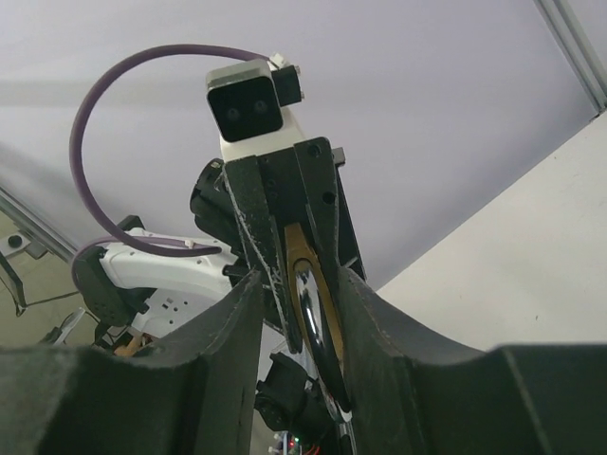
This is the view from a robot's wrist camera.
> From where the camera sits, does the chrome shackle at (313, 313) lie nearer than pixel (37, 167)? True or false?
true
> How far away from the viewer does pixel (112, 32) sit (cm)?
Roughly 65.7 cm from the viewpoint.
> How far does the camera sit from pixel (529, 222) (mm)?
The depth is 597 mm.
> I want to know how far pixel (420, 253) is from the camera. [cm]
83.6 cm.
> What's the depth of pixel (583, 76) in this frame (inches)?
Depth: 27.9 in.
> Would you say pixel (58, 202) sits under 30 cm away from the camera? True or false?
false
